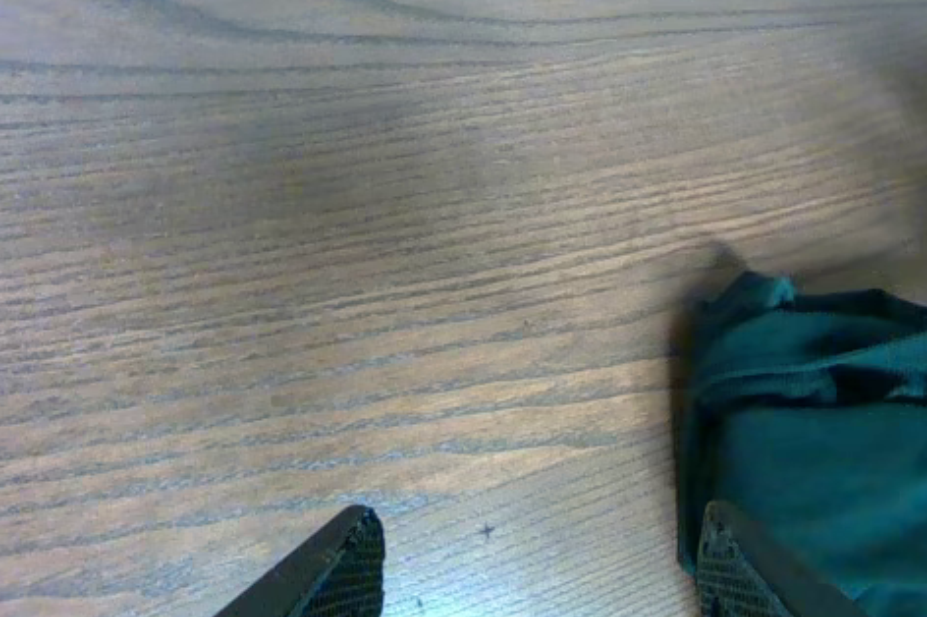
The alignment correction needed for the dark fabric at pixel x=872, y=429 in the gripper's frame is 15 cm to the right and 10 cm down.
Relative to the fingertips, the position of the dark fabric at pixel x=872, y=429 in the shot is higher.
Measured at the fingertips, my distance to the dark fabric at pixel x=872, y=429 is 24 cm.
